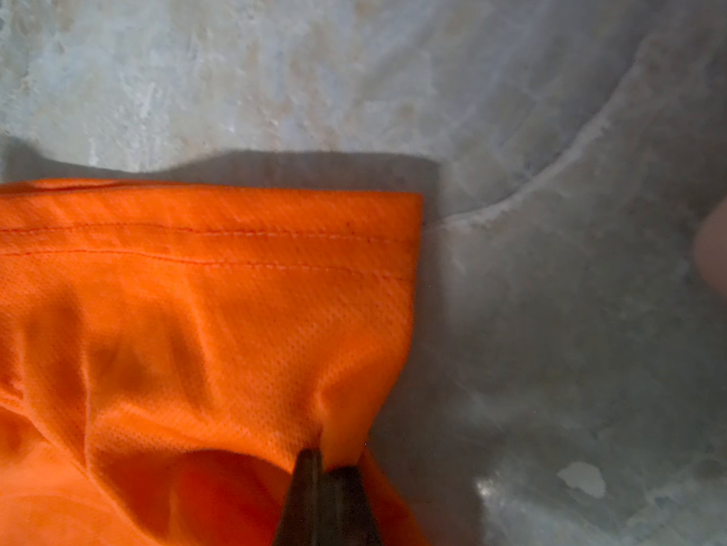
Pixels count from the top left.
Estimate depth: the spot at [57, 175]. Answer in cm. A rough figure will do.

About 10 centimetres.

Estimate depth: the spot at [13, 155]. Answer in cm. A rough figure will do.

About 11 centimetres.

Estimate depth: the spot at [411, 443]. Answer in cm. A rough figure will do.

About 10 centimetres.

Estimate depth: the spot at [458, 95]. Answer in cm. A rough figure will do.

About 7 centimetres.

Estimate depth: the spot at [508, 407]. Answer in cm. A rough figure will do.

About 9 centimetres.

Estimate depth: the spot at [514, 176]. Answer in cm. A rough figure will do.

About 7 centimetres.

